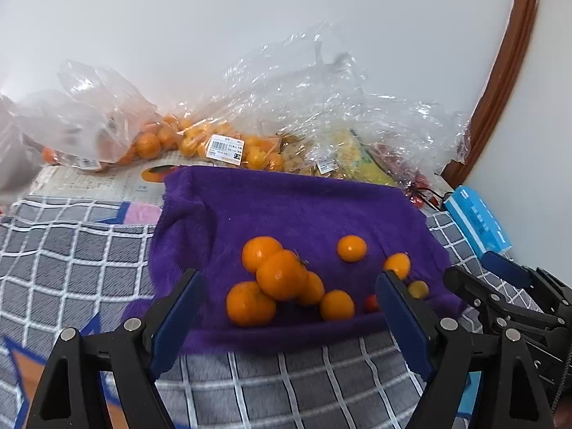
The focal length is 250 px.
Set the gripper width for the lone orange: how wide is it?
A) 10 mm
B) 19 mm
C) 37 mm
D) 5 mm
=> C) 37 mm
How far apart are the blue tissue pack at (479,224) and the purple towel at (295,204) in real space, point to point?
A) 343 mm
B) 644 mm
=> A) 343 mm
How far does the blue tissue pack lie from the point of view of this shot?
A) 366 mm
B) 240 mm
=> A) 366 mm
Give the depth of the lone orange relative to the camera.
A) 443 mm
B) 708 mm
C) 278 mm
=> C) 278 mm
